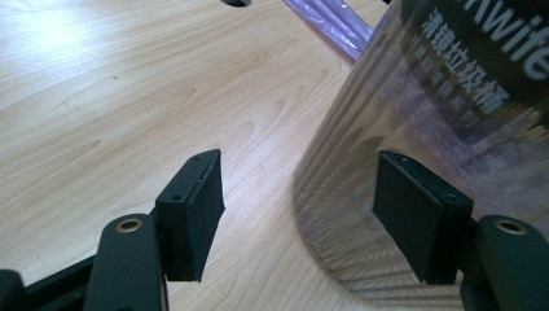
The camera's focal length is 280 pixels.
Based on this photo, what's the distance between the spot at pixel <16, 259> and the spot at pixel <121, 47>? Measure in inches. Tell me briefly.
Roughly 8.0 inches in a straight line.
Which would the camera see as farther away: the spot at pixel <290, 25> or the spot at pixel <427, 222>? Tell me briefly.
the spot at pixel <290, 25>
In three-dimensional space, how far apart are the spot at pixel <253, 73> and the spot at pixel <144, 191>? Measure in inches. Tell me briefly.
6.7 inches or so.
